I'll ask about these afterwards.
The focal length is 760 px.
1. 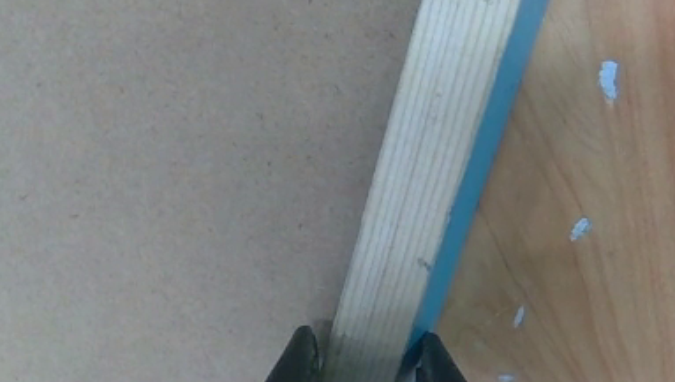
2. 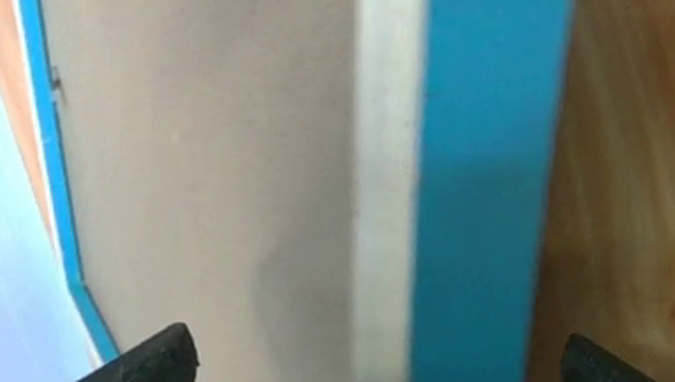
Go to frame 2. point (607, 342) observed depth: 16 centimeters.
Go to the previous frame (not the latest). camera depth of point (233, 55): 14 centimeters.
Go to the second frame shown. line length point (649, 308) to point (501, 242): 7 centimeters.
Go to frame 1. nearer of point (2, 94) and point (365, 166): Point (365, 166).
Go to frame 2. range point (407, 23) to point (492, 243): 3 centimeters.
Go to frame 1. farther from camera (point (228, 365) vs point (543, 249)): Point (228, 365).
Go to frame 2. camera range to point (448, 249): 9 centimeters.
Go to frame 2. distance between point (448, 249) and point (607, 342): 9 centimeters.
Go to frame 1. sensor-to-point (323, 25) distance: 13 centimeters.
